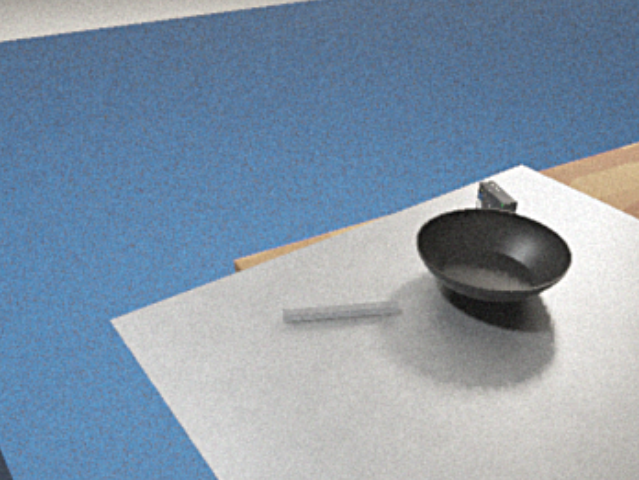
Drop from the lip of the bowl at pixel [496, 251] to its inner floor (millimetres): 36
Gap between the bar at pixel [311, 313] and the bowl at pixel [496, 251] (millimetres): 45
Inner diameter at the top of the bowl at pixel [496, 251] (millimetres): 154
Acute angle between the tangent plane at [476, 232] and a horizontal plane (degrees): 44
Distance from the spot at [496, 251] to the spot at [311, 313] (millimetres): 235
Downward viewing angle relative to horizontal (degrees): 32
